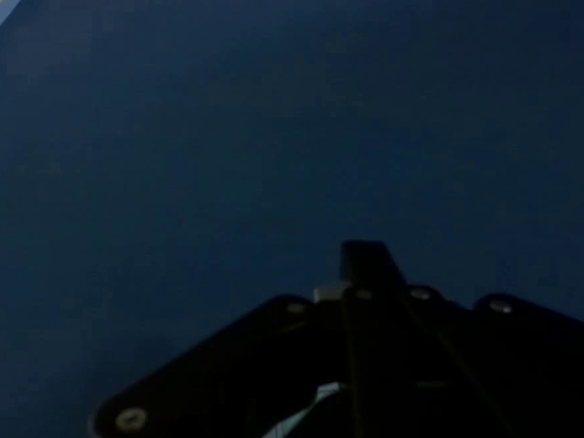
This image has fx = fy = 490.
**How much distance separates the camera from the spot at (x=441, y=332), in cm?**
10.6

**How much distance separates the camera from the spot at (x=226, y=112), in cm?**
37.4

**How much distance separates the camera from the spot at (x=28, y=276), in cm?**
29.3

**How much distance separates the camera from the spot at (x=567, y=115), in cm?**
30.4

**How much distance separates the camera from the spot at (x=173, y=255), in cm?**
28.1

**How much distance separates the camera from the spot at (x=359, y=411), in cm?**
7.9

